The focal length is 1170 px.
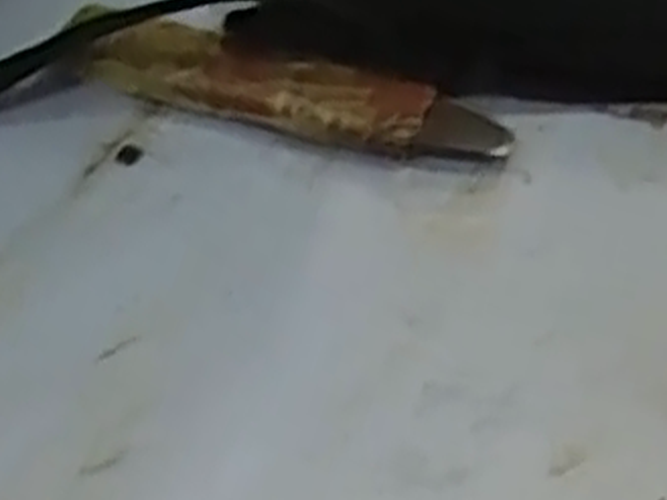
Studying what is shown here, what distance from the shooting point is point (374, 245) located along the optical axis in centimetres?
40.3

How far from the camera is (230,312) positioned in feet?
1.278

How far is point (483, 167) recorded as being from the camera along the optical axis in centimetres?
42.2

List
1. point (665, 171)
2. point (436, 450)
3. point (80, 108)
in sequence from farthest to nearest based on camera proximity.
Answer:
point (80, 108) → point (665, 171) → point (436, 450)

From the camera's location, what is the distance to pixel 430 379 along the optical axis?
36.4cm

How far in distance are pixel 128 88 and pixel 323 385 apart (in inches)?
6.24

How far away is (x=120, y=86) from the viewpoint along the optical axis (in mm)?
460

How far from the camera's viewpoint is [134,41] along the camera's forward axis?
0.457 m

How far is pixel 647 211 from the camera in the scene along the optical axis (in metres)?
0.406

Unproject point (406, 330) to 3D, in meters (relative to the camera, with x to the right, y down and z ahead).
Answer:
(0.024, 0.026, 0.380)

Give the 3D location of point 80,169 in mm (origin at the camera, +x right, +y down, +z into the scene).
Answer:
(-97, -31, 445)

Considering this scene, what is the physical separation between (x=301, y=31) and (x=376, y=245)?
0.095m

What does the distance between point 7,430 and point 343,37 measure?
0.186 metres

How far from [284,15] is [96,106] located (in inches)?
3.29

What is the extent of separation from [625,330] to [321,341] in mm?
96

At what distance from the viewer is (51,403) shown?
1.202 ft

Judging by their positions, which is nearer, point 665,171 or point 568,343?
point 568,343

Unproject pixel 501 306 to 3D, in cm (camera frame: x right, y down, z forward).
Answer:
(5.4, 1.8, 37.9)

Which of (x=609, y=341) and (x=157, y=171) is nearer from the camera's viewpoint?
(x=609, y=341)

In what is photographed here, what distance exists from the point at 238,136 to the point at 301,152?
0.026 meters

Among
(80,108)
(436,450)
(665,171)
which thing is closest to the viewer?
(436,450)

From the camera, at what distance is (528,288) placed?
382mm

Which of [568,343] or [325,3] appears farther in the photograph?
[325,3]
